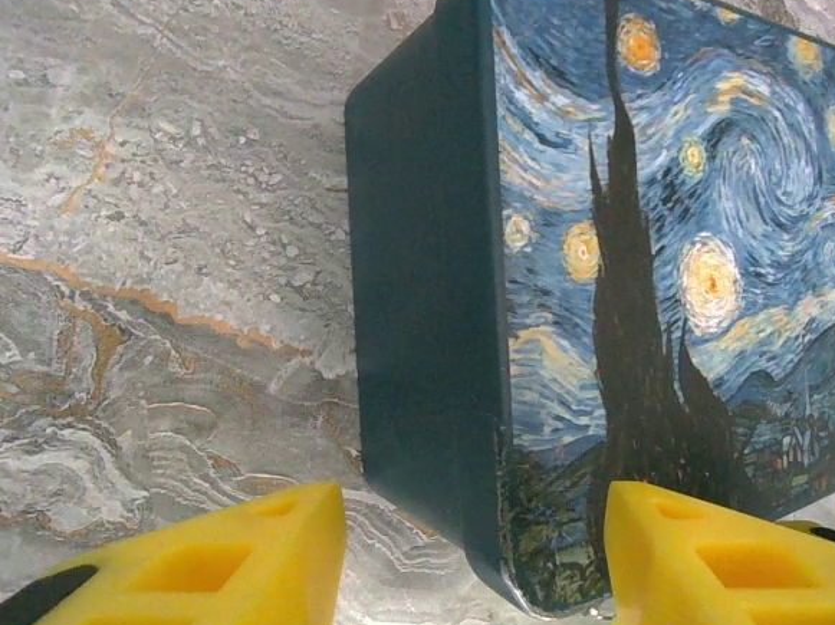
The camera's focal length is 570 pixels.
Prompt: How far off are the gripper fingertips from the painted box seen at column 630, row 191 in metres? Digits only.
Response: 0.069

